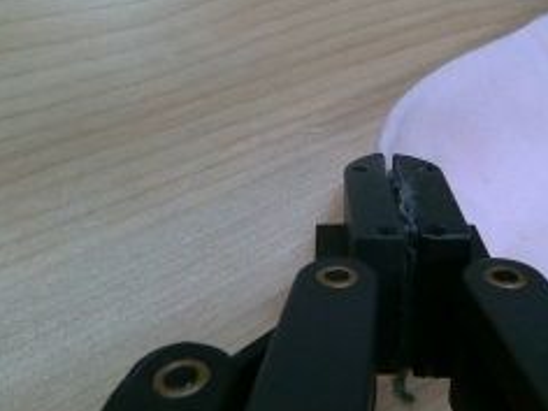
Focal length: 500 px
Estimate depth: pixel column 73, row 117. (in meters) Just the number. 0.130
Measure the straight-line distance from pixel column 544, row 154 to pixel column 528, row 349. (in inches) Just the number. 4.3
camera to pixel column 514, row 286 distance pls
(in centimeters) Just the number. 6.8
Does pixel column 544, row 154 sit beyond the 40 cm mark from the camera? no
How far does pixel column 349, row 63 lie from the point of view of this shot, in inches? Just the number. 6.1
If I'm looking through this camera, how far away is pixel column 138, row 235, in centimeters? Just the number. 12.0
